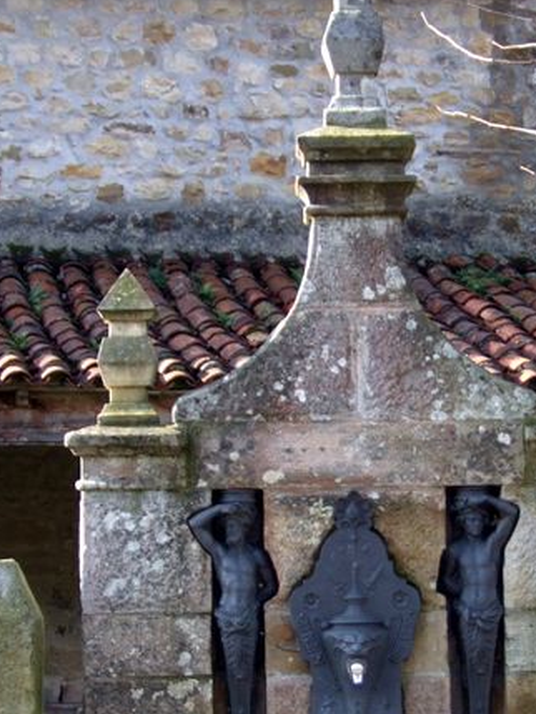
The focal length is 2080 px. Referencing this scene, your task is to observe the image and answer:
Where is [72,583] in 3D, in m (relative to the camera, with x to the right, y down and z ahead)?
(-1.54, 1.78, 16.36)

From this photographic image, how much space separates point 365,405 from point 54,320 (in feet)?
24.1

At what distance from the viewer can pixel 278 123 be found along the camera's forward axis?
16.8 metres

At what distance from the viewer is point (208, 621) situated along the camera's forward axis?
7.30 meters

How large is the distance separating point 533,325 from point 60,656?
4.72 metres

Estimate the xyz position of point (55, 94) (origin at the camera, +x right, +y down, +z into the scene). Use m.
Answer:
(-1.67, -2.07, 16.59)

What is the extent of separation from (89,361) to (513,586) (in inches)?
263

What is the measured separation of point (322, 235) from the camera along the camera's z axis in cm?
742

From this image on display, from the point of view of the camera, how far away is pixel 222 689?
7.35 m

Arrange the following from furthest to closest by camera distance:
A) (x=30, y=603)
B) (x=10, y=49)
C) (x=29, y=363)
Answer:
(x=10, y=49) → (x=29, y=363) → (x=30, y=603)

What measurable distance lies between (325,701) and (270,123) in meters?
10.0

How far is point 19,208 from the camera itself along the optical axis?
53.6ft

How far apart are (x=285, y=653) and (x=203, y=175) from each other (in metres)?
9.65

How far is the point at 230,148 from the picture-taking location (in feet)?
54.7

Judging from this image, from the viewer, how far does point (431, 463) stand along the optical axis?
24.0ft

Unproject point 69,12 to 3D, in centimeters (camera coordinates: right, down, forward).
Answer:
(-157, -271, 1661)

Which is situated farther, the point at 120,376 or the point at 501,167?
the point at 501,167

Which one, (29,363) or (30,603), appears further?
(29,363)

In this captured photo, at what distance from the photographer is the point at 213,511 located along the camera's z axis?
7.27 m

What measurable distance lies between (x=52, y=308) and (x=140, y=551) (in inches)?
298

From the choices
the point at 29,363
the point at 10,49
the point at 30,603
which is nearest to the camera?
the point at 30,603

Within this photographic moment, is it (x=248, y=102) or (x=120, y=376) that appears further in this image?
(x=248, y=102)

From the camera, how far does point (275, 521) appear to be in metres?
7.31
